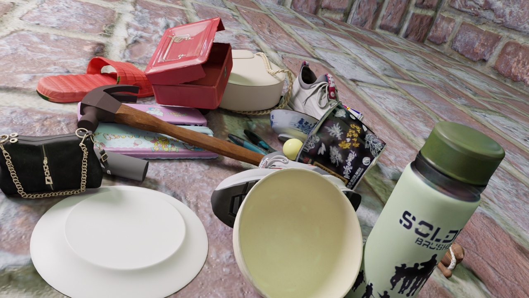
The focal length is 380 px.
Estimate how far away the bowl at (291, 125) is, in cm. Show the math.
Opposite edges: (270, 120), (318, 121)
Actual size parallel to the image plane ≈ 9.4 cm
Size in the image = √((318 - 270)² + (121 - 120)²) = 48 px
Depth = focal length · actual size / size in the image = 380 · 9.4 / 48 = 74.4 cm
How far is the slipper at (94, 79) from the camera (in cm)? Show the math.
Opposite edges: (36, 86), (147, 77)
Actual size parallel to the image plane ≈ 21.4 cm
Size in the image = √((147 - 36)² + (86 - 77)²) = 111 px
Depth = focal length · actual size / size in the image = 380 · 21.4 / 111 = 73.3 cm
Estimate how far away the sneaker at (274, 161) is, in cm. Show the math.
Opposite edges: (213, 213), (357, 192)
Actual size parallel to the image plane ≈ 20.8 cm
Size in the image = √((357 - 213)² + (213 - 192)²) = 146 px
Depth = focal length · actual size / size in the image = 380 · 20.8 / 146 = 54.1 cm
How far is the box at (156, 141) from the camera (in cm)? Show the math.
Opposite edges: (95, 130), (213, 135)
Actual size parallel to the image plane ≈ 19.6 cm
Size in the image = √((213 - 95)² + (135 - 130)²) = 118 px
Depth = focal length · actual size / size in the image = 380 · 19.6 / 118 = 63.1 cm
